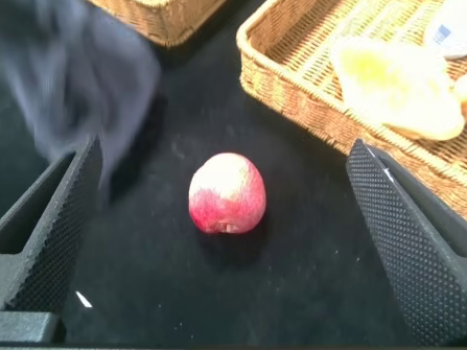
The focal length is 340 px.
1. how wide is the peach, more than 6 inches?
no
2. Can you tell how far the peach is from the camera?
11 inches
